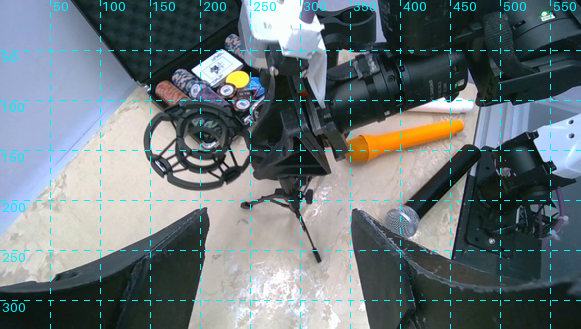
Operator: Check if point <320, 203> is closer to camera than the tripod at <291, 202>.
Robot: No
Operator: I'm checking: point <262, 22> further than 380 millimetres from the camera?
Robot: No
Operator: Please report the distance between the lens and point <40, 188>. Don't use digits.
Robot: Five hundred thirty-eight millimetres
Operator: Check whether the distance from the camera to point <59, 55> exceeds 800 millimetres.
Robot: No
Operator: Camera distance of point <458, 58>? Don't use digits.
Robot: Two hundred fourteen millimetres
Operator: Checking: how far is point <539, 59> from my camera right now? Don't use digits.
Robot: One hundred ninety-four millimetres
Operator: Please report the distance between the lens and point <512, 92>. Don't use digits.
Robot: Two hundred seven millimetres
